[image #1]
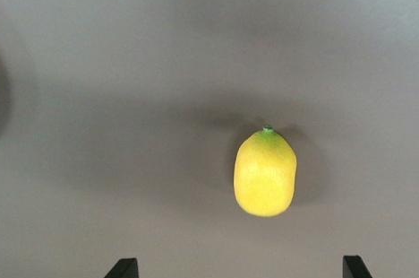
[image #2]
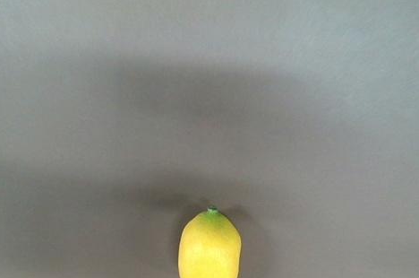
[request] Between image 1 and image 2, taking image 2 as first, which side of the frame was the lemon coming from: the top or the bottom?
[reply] the bottom
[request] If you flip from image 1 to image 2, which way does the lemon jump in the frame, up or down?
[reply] down
